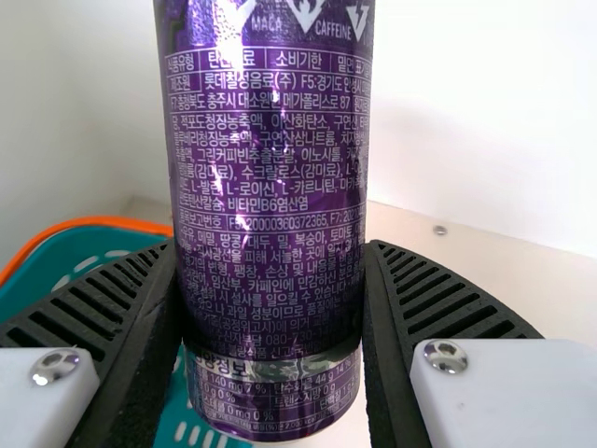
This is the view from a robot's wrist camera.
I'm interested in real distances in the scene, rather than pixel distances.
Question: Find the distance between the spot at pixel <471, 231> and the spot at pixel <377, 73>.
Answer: Approx. 25.2 cm.

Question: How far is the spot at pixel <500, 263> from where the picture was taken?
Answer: Approx. 44.7 cm.

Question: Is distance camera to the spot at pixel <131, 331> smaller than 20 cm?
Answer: Yep.

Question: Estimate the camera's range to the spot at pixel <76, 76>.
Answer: Approx. 42.6 cm.

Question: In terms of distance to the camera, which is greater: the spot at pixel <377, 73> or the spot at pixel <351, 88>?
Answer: The spot at pixel <377, 73>.

